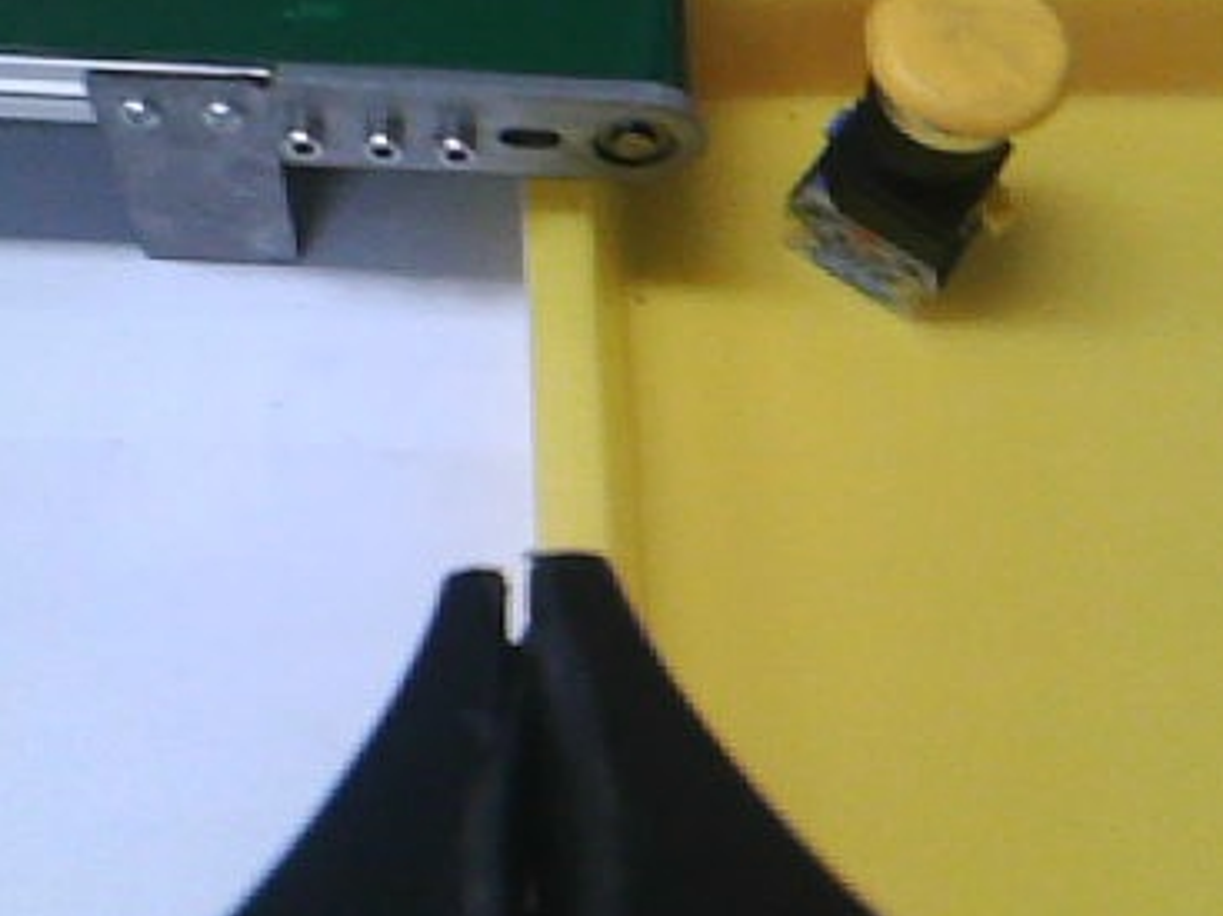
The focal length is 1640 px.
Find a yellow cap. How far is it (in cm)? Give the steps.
Position in the image: (971, 58)
Opposite edges: (868, 51), (1068, 51)
Span in pixels = 1068 − 868 = 200 px
Physical span ≈ 3.6 cm
Distance from the camera = focal length × physical span ÷ span in pixels = 1640 × 3.6 ÷ 200 = 29.5 cm
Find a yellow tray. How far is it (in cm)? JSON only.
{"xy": [1128, 597], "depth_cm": 32.9}
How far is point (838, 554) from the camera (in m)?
0.33
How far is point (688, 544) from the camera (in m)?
0.33
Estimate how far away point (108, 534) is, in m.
0.33
